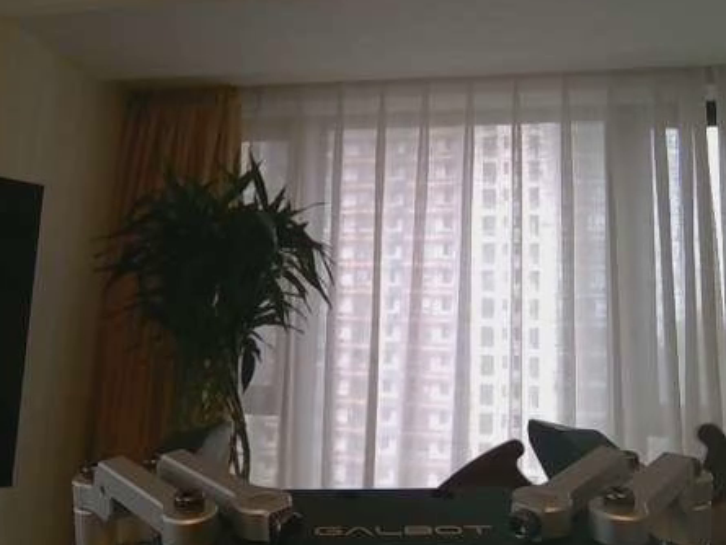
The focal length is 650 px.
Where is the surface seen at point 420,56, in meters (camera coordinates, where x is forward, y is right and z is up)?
(2.444, 0.215, 0.815)

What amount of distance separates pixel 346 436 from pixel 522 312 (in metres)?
0.864

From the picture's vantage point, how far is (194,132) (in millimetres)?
2777

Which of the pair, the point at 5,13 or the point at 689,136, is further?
the point at 689,136

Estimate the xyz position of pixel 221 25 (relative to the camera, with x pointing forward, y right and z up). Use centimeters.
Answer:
(221.2, -48.8, 85.0)

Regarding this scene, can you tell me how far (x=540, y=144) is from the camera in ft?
8.786

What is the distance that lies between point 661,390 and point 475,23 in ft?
4.954

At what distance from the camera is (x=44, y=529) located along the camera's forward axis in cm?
237.5

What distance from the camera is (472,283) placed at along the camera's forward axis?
2.619m

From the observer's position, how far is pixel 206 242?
6.226 ft

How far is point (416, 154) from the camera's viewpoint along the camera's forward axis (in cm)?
275.7

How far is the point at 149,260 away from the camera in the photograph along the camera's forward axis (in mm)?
1972

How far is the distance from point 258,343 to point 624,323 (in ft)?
4.824

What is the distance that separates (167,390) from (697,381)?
205.8cm

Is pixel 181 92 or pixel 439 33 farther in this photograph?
pixel 181 92

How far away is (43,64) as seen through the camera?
2.340m

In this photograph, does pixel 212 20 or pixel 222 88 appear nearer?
pixel 212 20

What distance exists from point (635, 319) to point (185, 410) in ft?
5.599

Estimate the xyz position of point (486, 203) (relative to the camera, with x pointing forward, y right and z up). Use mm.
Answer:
(2670, 510, 285)

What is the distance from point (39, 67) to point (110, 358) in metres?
1.158

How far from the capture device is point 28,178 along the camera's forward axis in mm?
2272
